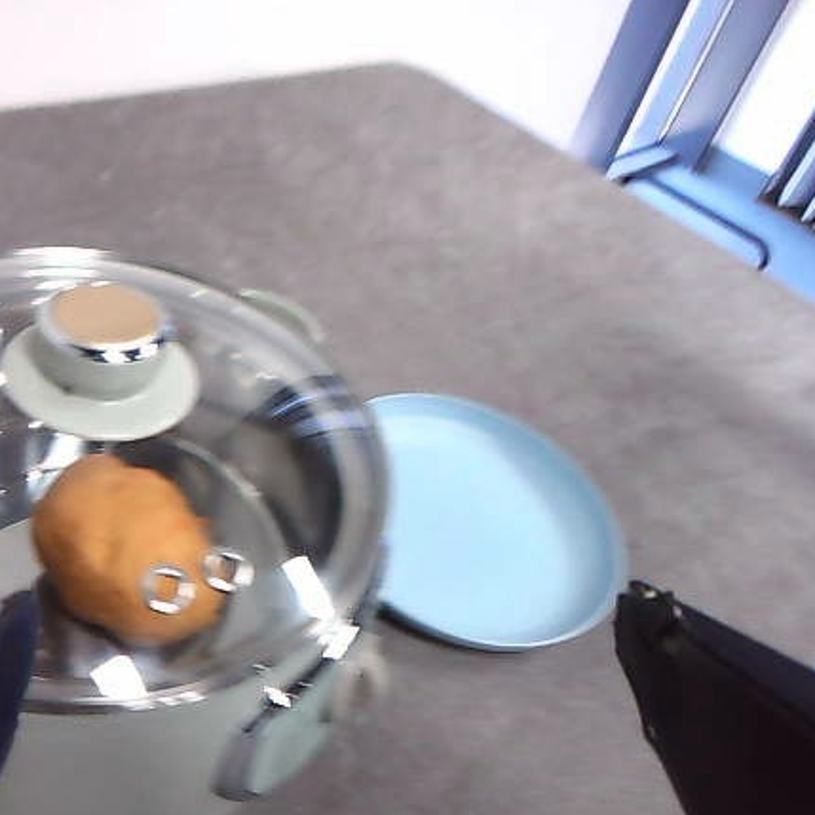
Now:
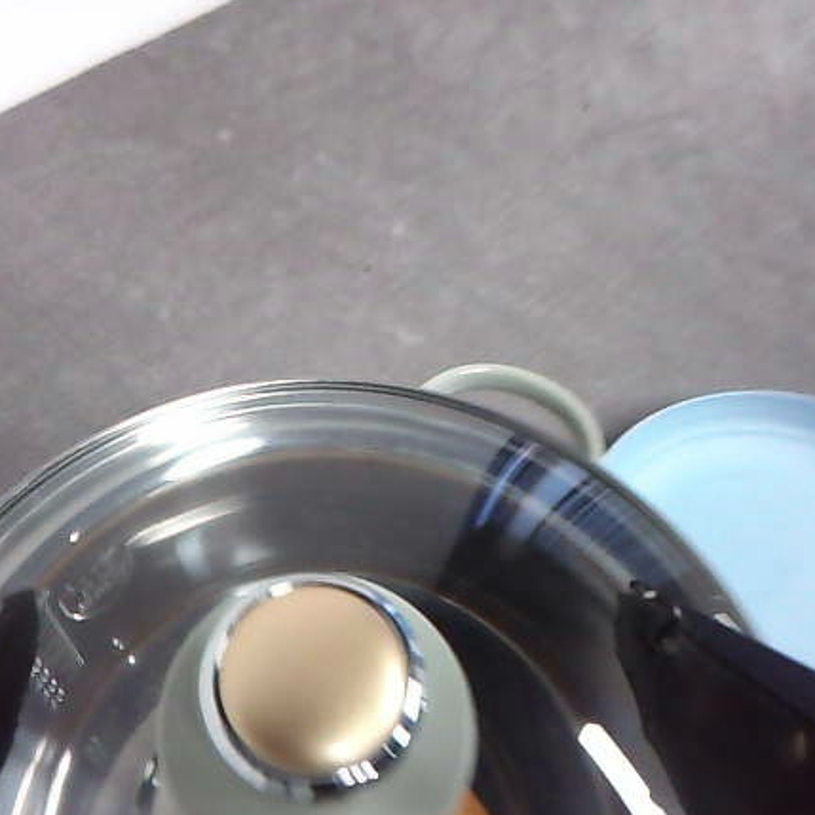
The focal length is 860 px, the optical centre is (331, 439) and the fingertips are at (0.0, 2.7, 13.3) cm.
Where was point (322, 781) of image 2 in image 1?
[94, 353]
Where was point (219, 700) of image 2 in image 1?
[49, 315]
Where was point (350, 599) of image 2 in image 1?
[135, 298]
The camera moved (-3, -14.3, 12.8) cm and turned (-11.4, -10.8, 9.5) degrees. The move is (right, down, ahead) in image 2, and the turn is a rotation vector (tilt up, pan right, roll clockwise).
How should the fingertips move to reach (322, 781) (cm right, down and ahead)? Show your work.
Same point in image 1: (94, 353)
Lens distortion: small
With the camera's turn undone = (94, 353) rotated by (11.4, 10.8, -9.5) degrees = (231, 209)
Parallax in y = 209 - 781 = -572 px
Pixels from centre = 209 - 439 = -230 px
Depth = (focal length * move down - pixels from centre * move ahead) / parallax = (860 * (-14.3) - (-230) * 12.8) / (-572) = (-12298 - (-2944)) / (-572) = -9354 / (-572) = 16.4 cm
Right of the camera = (x - centre x) * depth / focal length = (322 - 331) * 16.4 / 860 = -0.2 cm
Down from the camera = (y - centre y) * depth / focal length = (781 - 439) * 16.4 / 860 = 6.5 cm
From the fingertips = (right, down, depth) - fingertips = (-0.2, 6.5, 16.4) - (0.0, 2.7, 13.3) = (-0.2, 3.8, 3.1) cm
Between the fingers? no
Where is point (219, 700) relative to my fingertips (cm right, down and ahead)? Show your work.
Same point in image 1: (49, 315)
Lens distortion: small
With the camera's turn undone = (49, 315) rotated by (11.4, 10.8, -9.5) degrees = (181, 179)
Parallax in y = 179 - 700 = -521 px
Pixels from centre = 179 - 439 = -260 px
Depth = (focal length * move down - pixels from centre * move ahead) / parallax = (860 * (-14.3) - (-260) * 12.8) / (-521) = (-12298 - (-3328)) / (-521) = -8970 / (-521) = 17.2 cm
Right of the camera = (x - centre x) * depth / focal length = (219 - 331) * 17.2 / 860 = -2.2 cm
Down from the camera = (y - centre y) * depth / focal length = (700 - 439) * 17.2 / 860 = 5.2 cm
From the fingertips = (right, down, depth) - fingertips = (-2.2, 5.2, 17.2) - (0.0, 2.7, 13.3) = (-2.2, 2.5, 3.9) cm
Between the fingers? no
